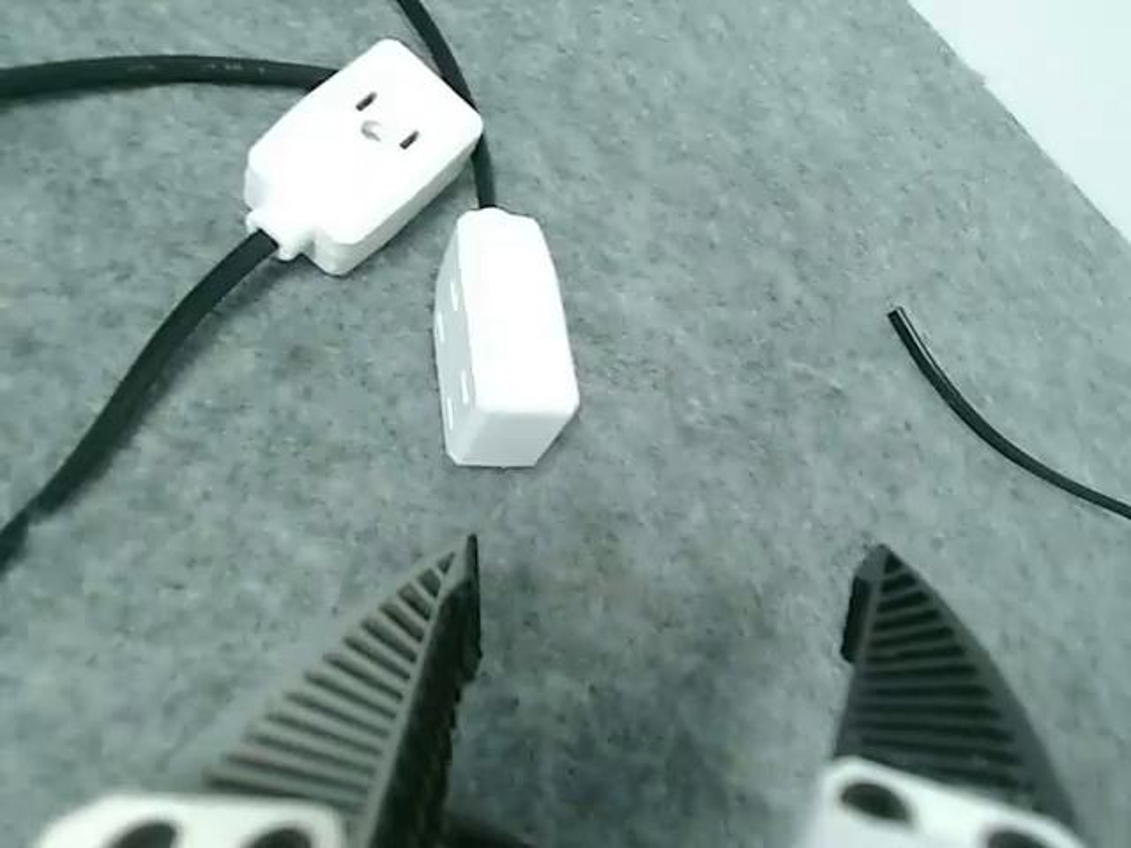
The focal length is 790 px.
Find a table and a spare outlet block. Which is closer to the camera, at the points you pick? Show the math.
Table: pixel (744, 267), depth ≈ 24.5 cm
Spare outlet block: pixel (506, 345), depth ≈ 15.6 cm
Comparison: 15.6 < 24.5
Closer to the camera: spare outlet block
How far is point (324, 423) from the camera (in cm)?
16.5
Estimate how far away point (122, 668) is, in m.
0.13
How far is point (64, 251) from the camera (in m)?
0.15
